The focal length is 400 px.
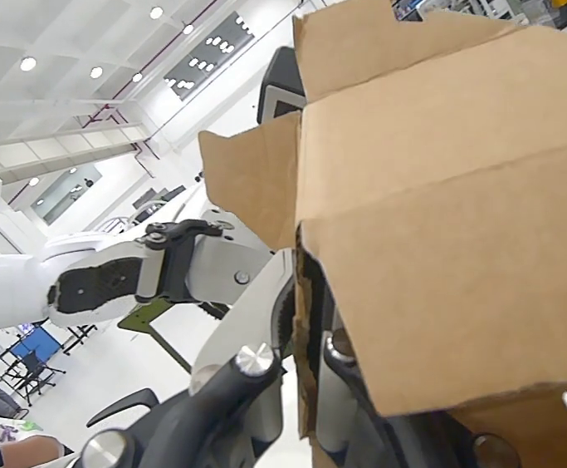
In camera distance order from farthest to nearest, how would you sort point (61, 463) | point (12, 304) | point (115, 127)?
point (115, 127) → point (61, 463) → point (12, 304)

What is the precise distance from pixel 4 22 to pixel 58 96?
1.761 meters

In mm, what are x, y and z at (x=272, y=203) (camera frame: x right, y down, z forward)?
(-4, -12, 156)

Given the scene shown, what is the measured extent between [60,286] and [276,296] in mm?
103

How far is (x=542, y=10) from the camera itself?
7.257ft

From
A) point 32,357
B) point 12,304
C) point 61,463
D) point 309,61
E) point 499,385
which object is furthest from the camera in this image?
point 32,357

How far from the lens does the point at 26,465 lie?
833 mm

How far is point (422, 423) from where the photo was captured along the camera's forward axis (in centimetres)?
6.8

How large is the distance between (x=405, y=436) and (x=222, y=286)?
0.521 feet

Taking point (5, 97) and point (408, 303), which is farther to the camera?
point (5, 97)

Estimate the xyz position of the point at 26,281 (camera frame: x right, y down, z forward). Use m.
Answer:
(-0.283, 0.052, 0.455)

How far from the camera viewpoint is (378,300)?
0.228 feet

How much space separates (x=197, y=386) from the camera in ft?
0.262

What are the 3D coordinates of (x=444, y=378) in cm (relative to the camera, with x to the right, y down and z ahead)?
(2.6, 2.3, 6.0)

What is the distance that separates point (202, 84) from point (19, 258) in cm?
648.2

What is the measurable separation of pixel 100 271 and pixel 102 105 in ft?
24.962

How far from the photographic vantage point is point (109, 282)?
17.8 centimetres

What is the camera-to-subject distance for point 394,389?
6.2 cm

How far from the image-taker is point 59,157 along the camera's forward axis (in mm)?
6346

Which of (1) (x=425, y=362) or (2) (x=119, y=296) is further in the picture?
(2) (x=119, y=296)

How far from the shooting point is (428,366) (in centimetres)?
6.2

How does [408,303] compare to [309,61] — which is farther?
[309,61]

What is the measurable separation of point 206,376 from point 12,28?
6274mm
